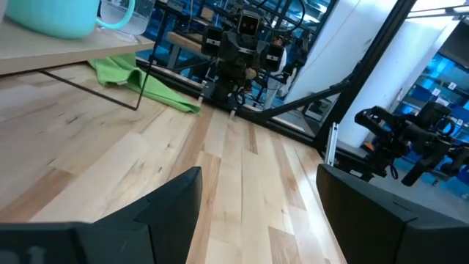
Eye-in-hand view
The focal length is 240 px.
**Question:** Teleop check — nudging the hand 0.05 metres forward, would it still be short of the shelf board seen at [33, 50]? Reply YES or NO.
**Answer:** YES.

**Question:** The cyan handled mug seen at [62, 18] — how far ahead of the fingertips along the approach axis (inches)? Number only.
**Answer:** 6.3

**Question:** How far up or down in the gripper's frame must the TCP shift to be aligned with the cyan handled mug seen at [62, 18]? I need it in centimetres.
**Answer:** up 8.4

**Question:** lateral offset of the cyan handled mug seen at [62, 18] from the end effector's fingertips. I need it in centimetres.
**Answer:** left 18.2

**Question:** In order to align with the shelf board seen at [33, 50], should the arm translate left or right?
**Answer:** left

